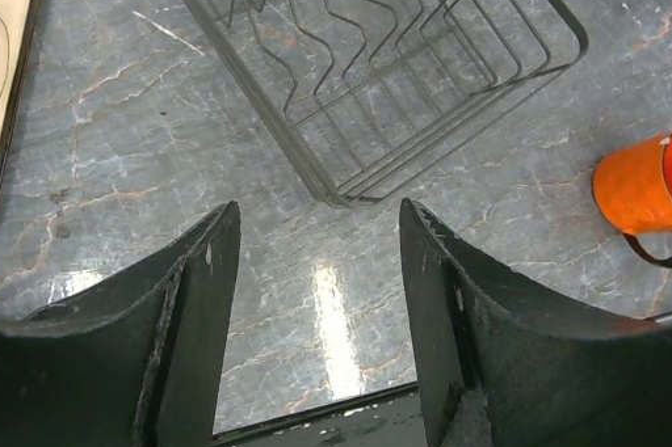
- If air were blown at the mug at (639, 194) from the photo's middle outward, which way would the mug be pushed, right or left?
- right
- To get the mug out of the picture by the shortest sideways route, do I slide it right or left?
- right
